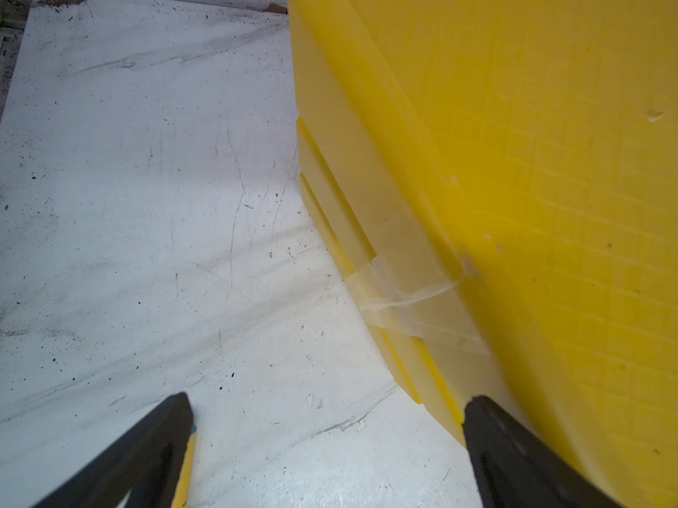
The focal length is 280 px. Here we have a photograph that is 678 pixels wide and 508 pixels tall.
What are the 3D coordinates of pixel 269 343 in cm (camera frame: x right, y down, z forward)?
(-7.1, 8.5, 28.9)

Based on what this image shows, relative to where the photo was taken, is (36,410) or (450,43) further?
(36,410)

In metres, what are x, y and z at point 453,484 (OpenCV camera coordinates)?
(0.112, 0.213, 0.287)

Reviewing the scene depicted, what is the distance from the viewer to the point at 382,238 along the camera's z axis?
0.416ft

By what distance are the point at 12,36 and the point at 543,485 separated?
58.3cm

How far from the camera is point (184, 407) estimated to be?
8.8cm

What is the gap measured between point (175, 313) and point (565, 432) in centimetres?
30.4

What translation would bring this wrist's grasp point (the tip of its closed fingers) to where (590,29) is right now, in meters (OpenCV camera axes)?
(0.093, -0.125, 0.008)

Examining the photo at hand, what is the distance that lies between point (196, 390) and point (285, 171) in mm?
229

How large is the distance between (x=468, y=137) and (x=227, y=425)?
11.83 inches

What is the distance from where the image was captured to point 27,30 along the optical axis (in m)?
0.31

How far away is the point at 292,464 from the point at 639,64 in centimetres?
33.9

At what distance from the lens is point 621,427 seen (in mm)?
84

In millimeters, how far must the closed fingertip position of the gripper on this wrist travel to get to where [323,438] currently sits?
220

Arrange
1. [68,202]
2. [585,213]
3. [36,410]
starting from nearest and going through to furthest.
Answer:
[585,213] → [36,410] → [68,202]

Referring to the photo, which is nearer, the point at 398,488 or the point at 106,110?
the point at 398,488

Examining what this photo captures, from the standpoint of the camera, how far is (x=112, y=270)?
283mm

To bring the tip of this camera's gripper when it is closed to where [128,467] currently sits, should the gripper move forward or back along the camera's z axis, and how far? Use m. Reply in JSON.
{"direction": "back", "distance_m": 0.032}

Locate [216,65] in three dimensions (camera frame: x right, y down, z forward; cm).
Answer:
(-14.4, -20.7, 32.8)

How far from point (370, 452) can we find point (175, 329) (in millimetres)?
224

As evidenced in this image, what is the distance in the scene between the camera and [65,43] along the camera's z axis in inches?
12.34

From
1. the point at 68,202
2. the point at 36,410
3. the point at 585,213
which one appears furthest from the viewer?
the point at 68,202

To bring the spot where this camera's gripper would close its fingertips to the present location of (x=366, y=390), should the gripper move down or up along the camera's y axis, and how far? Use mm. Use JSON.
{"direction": "down", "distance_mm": 80}

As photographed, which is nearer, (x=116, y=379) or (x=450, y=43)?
(x=450, y=43)

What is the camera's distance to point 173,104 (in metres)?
0.32

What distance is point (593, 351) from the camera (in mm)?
87

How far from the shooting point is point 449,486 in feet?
0.94
